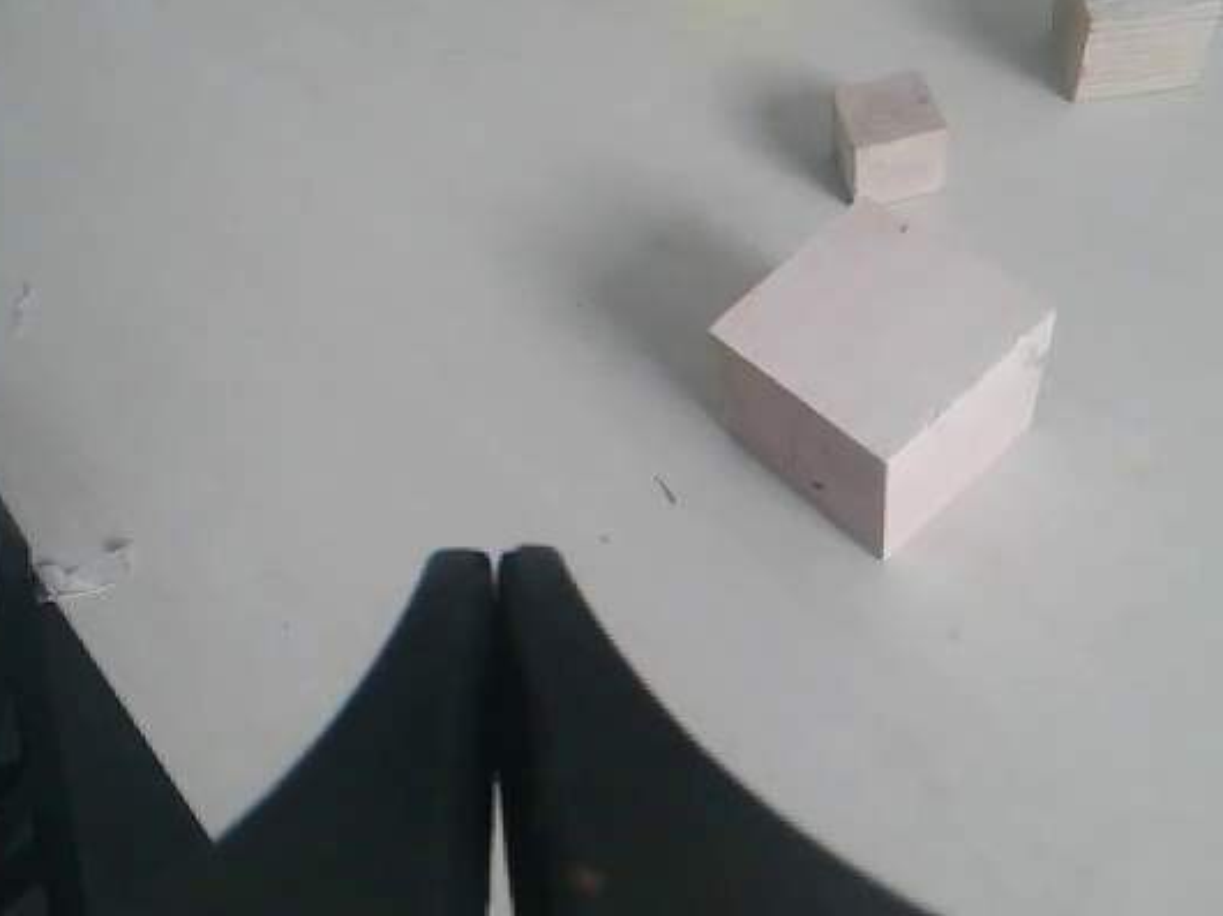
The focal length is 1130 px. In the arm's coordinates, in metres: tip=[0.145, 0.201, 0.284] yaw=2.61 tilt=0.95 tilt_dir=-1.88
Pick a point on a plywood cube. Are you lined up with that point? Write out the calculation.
Plywood cube: pixel (882, 361)
Going straight down, the gripper lands at: (741, 906)
Offset right in the image: about 0.071 m
Offset up in the image: about 0.154 m
Image right, in the arm's axes = (cos(yaw), sin(yaw)) = (cos(2.61), sin(2.61)) = (-0.862, 0.507)
Image up, in the arm's axes = (-sin(yaw), cos(yaw)) = (-0.507, -0.862)
Move = offset right * image right + offset up * image up = 0.071 * (-0.862, 0.507) + 0.154 * (-0.507, -0.862) = (-0.139, -0.097) m
Goal = tip + move = (0.145, 0.201) + (-0.139, -0.097) = (0.006, 0.104) m
Length of the move = sqrt((-0.139)^2 + (-0.097)^2) = 0.169 m
Lined up (within 0.02 m)? 0.169 >= 0.02, so no
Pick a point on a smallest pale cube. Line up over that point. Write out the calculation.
Smallest pale cube: pixel (891, 132)
Going straight down, the gripper lands at: (741, 906)
Offset right in the image: about 0.098 m
Offset up in the image: about 0.289 m
Image right, in the arm's axes = (cos(yaw), sin(yaw)) = (cos(2.61), sin(2.61)) = (-0.862, 0.507)
Image up, in the arm's axes = (-sin(yaw), cos(yaw)) = (-0.507, -0.862)
Move = offset right * image right + offset up * image up = 0.098 * (-0.862, 0.507) + 0.289 * (-0.507, -0.862) = (-0.231, -0.199) m
Goal = tip + move = (0.145, 0.201) + (-0.231, -0.199) = (-0.086, 0.002) m
Length of the move = sqrt((-0.231)^2 + (-0.199)^2) = 0.305 m
Already lined up (within 0.02 m)? 0.305 >= 0.02, so no
